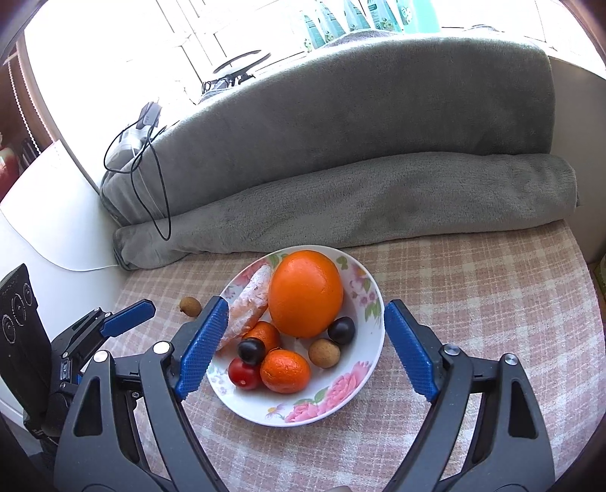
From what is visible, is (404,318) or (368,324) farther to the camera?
(368,324)

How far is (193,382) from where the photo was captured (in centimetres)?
6.6

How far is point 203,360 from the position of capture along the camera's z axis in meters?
0.079

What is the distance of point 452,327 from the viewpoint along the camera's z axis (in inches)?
6.32

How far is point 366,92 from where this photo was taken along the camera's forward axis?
0.184 meters

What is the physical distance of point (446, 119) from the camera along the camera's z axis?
17.7 centimetres

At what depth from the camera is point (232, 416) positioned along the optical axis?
17.2 centimetres

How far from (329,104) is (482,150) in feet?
0.565

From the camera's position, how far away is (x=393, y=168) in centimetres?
21.3

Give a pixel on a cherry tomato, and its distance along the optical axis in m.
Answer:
(244, 374), 0.164 m

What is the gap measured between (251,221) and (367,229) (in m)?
0.141

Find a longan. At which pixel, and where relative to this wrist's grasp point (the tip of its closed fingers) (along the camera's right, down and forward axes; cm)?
[324,353], offset (1.5, 5.4, 3.9)

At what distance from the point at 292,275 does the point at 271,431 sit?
0.480 ft

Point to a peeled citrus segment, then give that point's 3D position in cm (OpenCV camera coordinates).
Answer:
(250, 303), at (-4.8, 5.7, 19.7)

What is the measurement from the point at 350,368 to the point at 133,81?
939 millimetres

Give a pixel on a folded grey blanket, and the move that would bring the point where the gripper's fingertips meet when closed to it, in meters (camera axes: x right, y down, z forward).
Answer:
[341, 151], offset (0.039, -0.131, 0.110)

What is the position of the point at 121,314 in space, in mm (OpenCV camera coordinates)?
(-157, 65, 147)

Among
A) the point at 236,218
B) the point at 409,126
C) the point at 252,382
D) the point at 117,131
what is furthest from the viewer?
the point at 117,131

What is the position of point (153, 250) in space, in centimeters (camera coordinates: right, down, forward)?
(-30.5, 2.4, 39.9)

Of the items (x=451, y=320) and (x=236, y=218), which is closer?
(x=451, y=320)

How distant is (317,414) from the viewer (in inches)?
5.11

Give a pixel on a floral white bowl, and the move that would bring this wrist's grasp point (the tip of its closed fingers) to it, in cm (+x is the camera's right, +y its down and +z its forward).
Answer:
(373, 341), offset (5.0, 3.9, 2.7)
